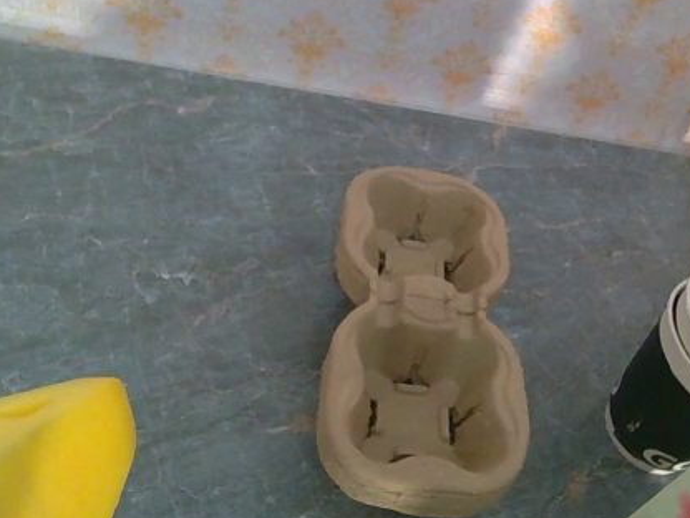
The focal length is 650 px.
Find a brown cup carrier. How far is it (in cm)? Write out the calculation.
Position in the image: (422, 332)
Opposite edges: (336, 332), (515, 353)
Span in pixels = sqrt((515 - 336)^2 + (353 - 332)^2) = 180 px
Real span: about 10.0 cm
Distance from the camera = focal length * real span / span in pixels = 650 * 10.0 / 180 = 36.1 cm
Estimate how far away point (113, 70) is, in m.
0.538
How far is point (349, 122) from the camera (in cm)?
57.7
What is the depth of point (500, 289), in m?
0.394
